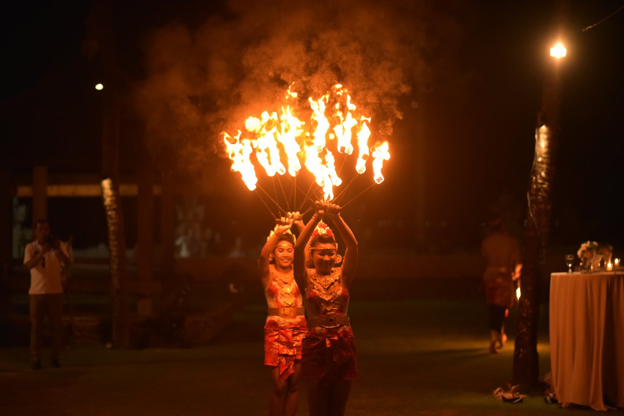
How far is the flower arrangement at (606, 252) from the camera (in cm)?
919.5
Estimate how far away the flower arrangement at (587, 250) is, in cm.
882.0
